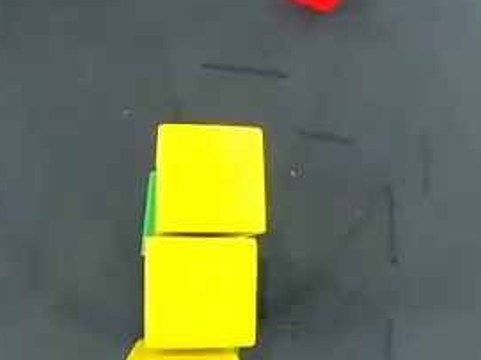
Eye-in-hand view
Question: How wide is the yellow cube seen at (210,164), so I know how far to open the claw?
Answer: ~0.029 m

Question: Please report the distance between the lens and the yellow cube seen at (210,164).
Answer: ~0.101 m

